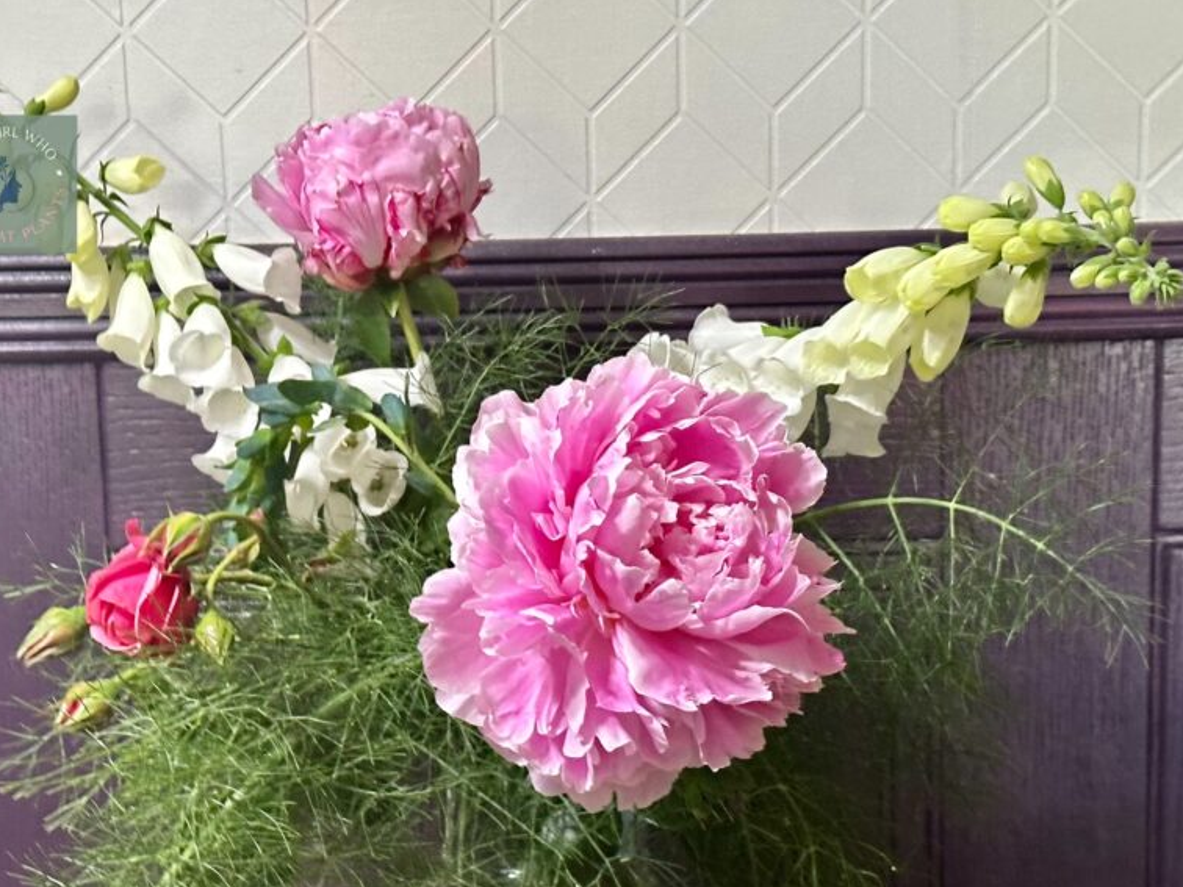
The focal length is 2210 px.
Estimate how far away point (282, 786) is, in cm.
81.3
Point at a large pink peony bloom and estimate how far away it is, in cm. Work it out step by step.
Pixel: (628, 582)
Edge pixels: (567, 795), (689, 380)
Span in the image = √((689 − 567)² + (795 − 380)²) = 433 px
Real span ≈ 14.2 cm
Depth = focal length × real span / span in the image = 2210 × 14.2 / 433 = 72.5 cm
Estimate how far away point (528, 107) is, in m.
1.06
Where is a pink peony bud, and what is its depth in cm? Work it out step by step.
Pixel: (377, 191)
Edge pixels: (271, 218), (479, 169)
Span in the image = √((479 − 271)² + (218 − 169)²) = 214 px
Real span ≈ 8.1 cm
Depth = focal length × real span / span in the image = 2210 × 8.1 / 214 = 83.6 cm
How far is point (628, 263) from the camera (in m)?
1.06
